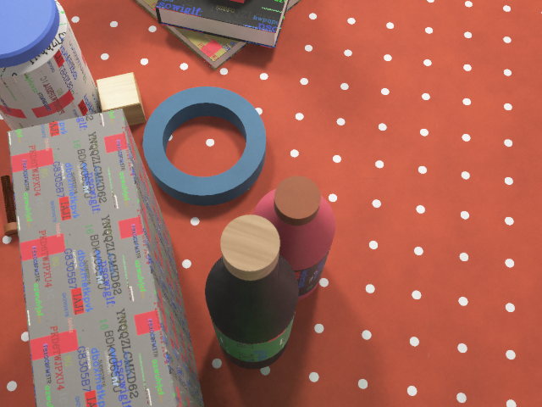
- depth of the bottle seen at (251, 293) (mm): 354
- depth of the bolt seen at (9, 208) (mm): 561
- depth of pixel (280, 310) (mm): 386
- depth of the cube seen at (122, 97) (mm): 579
- depth of pixel (2, 128) (mm): 604
- depth of pixel (315, 128) (mm): 610
- pixel (336, 221) farther than pixel (260, 204) by (mm): 121
